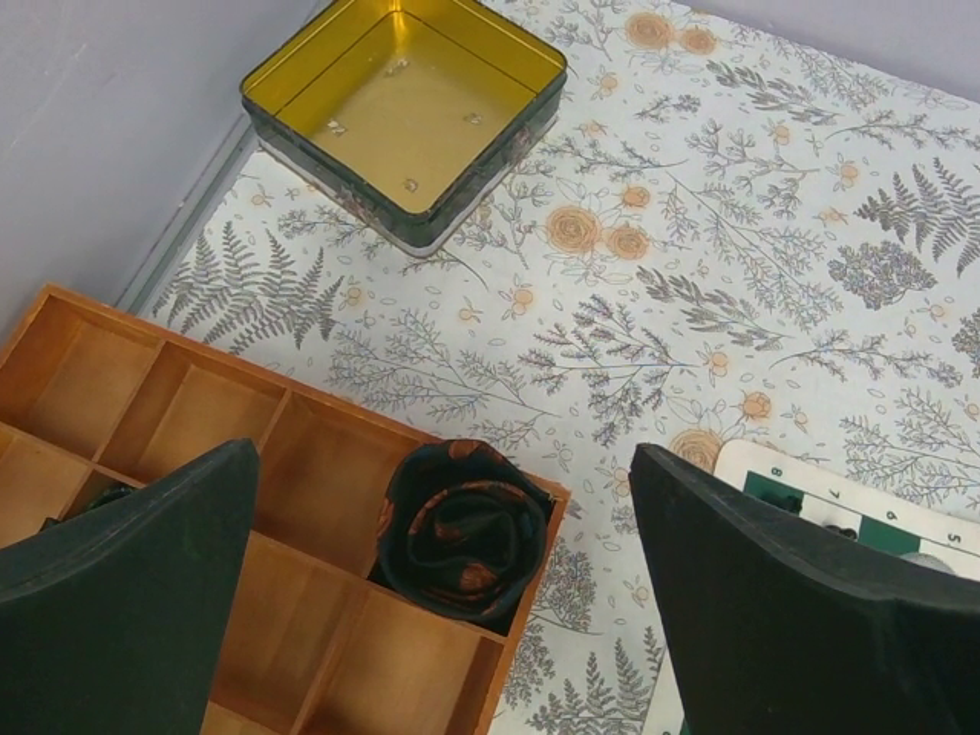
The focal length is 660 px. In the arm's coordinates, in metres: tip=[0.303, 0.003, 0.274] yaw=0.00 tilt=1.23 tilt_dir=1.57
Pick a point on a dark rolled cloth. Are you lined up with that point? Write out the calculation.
Dark rolled cloth: at (464, 529)
Spot straight below the gripper: (448, 549)
Gap right in the image: about 0.008 m
Gap up in the image: about 0.011 m
Image right, in the arm's axes = (cos(yaw), sin(yaw)) = (cos(0.00), sin(0.00)) = (1.000, 0.000)
Image up, in the arm's axes = (-sin(yaw), cos(yaw)) = (0.000, 1.000)
Move = gap right * image right + gap up * image up = 0.008 * (1.000, 0.000) + 0.011 * (0.000, 1.000) = (0.008, 0.011) m
Target = tip + move = (0.303, 0.003) + (0.008, 0.011) = (0.311, 0.014) m
Distance to move = sqrt(0.008^2 + 0.011^2) = 0.014 m
Lined up (within 0.02 m)? 0.014 < 0.02, so yes
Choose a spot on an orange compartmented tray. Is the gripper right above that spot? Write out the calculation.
Orange compartmented tray: at (187, 414)
Spot straight below the gripper: (448, 549)
Gap right in the image: about -0.169 m
Gap up in the image: about 0.089 m
Image right, in the arm's axes = (cos(yaw), sin(yaw)) = (cos(0.00), sin(0.00)) = (1.000, 0.000)
Image up, in the arm's axes = (-sin(yaw), cos(yaw)) = (0.000, 1.000)
Move = gap right * image right + gap up * image up = -0.169 * (1.000, 0.000) + 0.089 * (0.000, 1.000) = (-0.169, 0.089) m
Target = tip + move = (0.303, 0.003) + (-0.169, 0.089) = (0.134, 0.092) m
Distance to move = sqrt((-0.169)^2 + 0.089^2) = 0.191 m
Lined up (within 0.02 m)? 0.191 >= 0.02, so no
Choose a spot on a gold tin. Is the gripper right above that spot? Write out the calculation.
Gold tin: at (409, 107)
Spot straight below the gripper: (448, 549)
Gap right in the image: about -0.032 m
Gap up in the image: about 0.335 m
Image right, in the arm's axes = (cos(yaw), sin(yaw)) = (cos(0.00), sin(0.00)) = (1.000, 0.000)
Image up, in the arm's axes = (-sin(yaw), cos(yaw)) = (0.000, 1.000)
Move = gap right * image right + gap up * image up = -0.032 * (1.000, 0.000) + 0.335 * (0.000, 1.000) = (-0.032, 0.335) m
Target = tip + move = (0.303, 0.003) + (-0.032, 0.335) = (0.271, 0.338) m
Distance to move = sqrt((-0.032)^2 + 0.335^2) = 0.337 m
Lined up (within 0.02 m)? 0.337 >= 0.02, so no
